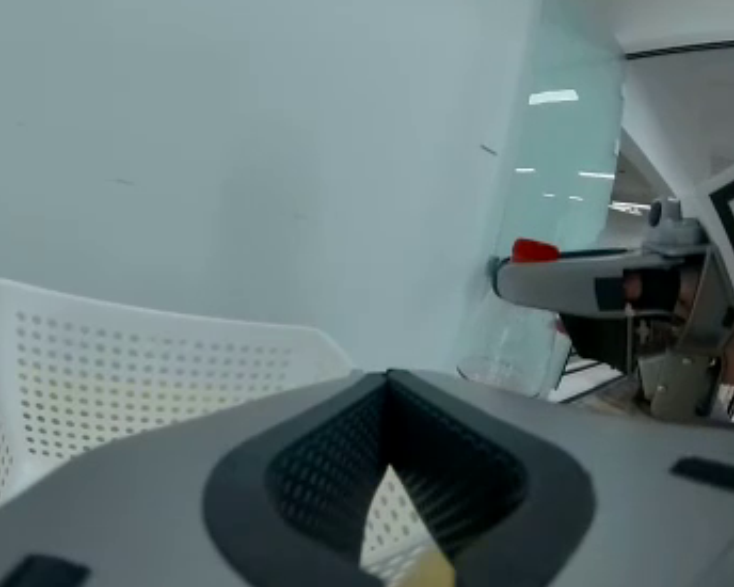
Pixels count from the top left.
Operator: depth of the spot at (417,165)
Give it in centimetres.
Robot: 93.3 centimetres.
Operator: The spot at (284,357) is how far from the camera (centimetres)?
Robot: I'd say 37.5 centimetres.
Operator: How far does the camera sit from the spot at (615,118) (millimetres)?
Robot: Maybe 1304 millimetres.
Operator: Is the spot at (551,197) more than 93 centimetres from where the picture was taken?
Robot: yep
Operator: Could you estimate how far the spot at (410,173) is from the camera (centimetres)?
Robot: About 93.6 centimetres.
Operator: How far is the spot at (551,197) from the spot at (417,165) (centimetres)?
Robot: Close to 71.6 centimetres.
